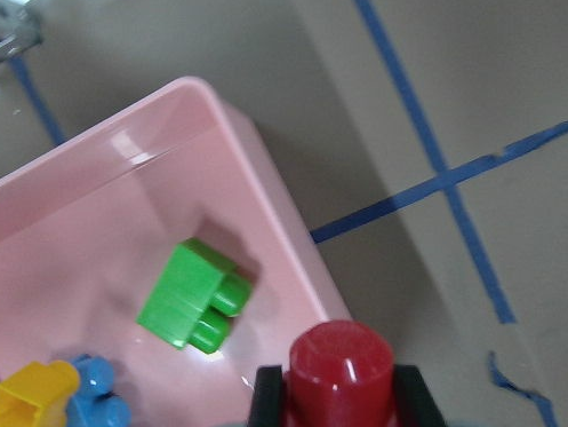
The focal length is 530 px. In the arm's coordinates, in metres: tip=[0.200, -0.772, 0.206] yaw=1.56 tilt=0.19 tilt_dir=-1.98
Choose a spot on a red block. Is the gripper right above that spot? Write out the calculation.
Red block: pixel (343, 386)
Going straight down, the gripper lands at: (337, 398)
Error right in the image ≈ 0.005 m
Error up in the image ≈ 0.016 m
Image right, in the arm's axes = (cos(yaw), sin(yaw)) = (cos(1.56), sin(1.56)) = (0.011, 1.000)
Image up, in the arm's axes = (-sin(yaw), cos(yaw)) = (-1.000, 0.011)
Move = error right × image right + error up × image up = 0.005 × (0.011, 1.000) + 0.016 × (-1.000, 0.011) = (-0.016, 0.005) m
Target = tip + move = (0.200, -0.772) + (-0.016, 0.005) = (0.184, -0.767) m
Length of the move = √((-0.016)² + 0.005²) = 0.017 m
Lined up (within 0.02 m)? 0.017 < 0.02, so yes
